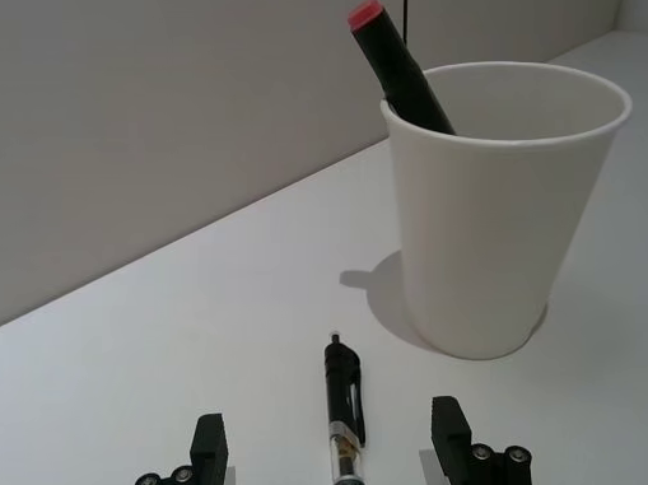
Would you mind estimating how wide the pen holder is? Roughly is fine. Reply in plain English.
Something like 8 cm.

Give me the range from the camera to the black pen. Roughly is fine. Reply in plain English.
Roughly 20 cm from the viewpoint.

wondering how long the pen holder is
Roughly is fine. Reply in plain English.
Maybe 13 cm.

